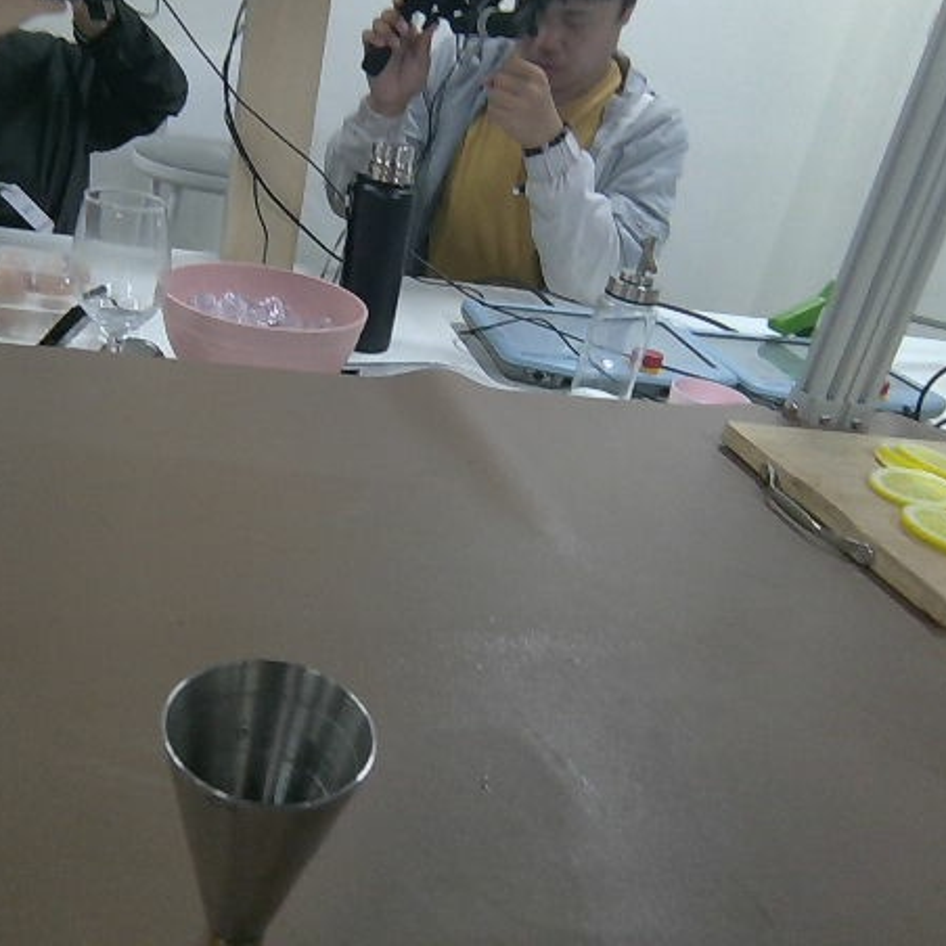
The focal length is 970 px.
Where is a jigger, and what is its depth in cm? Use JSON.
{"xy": [266, 741], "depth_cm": 23.7}
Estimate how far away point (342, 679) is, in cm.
41.9
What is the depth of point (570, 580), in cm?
52.7
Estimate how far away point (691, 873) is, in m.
0.352
